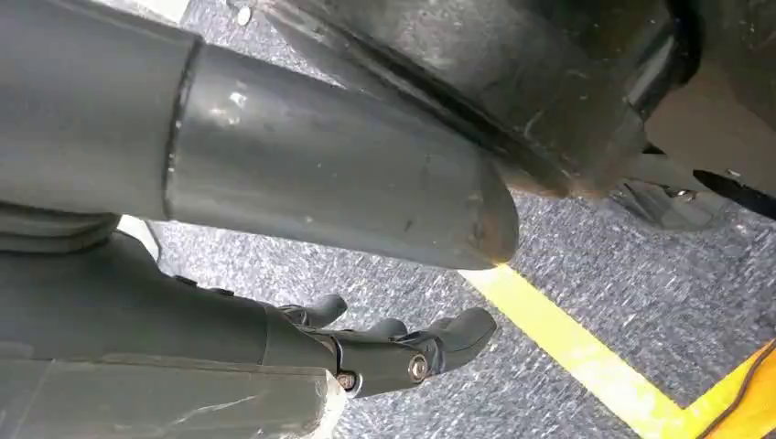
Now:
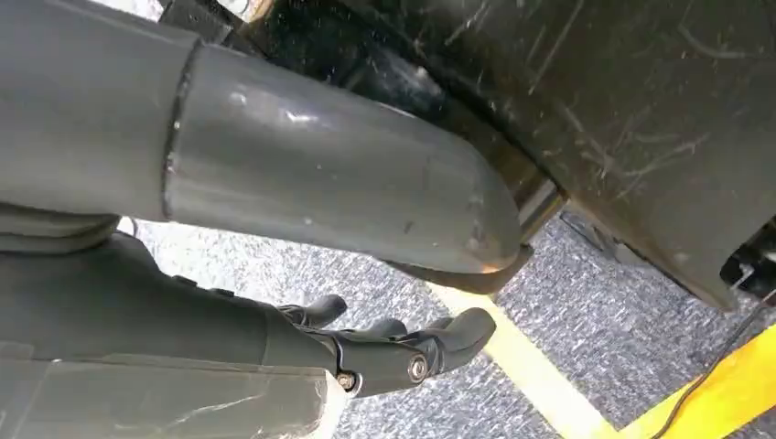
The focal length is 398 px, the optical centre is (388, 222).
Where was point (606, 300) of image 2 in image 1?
[654, 270]
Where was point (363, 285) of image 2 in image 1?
[393, 281]
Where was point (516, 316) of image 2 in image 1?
[558, 297]
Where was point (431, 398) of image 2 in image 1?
[476, 391]
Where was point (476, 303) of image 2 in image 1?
[513, 287]
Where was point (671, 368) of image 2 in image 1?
[736, 335]
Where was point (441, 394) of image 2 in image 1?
[486, 386]
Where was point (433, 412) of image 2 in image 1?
[479, 406]
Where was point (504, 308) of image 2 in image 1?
[544, 290]
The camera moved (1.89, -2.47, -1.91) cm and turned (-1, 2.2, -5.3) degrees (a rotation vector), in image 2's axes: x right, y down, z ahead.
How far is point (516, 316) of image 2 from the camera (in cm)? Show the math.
Match in image 1: (558, 297)
Lens distortion: small
Corrected for the turn = (558, 297) rotated by (1, -2.2, 5.3) degrees = (533, 303)
Parallax in x = 533 - 516 = 17 px
Pixels from centre = 533 - 388 = 145 px
Depth = (focal length · move right - pixels from centre · move ahead) / parallax = (398 · 1.89 - 145 · (-1.91)) / 17 = (752.22 - (-276.95)) / 17 = 1029.17 / 17 = 60.5 cm
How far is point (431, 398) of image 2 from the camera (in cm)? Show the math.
Match in image 1: (476, 391)
Lens distortion: small
Corrected for the turn = (476, 391) rotated by (1, -2.2, 5.3) degrees = (444, 388)
Parallax in x = 444 - 431 = 13 px
Pixels from centre = 444 - 388 = 56 px
Depth = (focal length · move right - pixels from centre · move ahead) / parallax = (398 · 1.89 - 56 · (-1.91)) / 13 = (752.22 - (-106.96)) / 13 = 859.18 / 13 = 66.1 cm
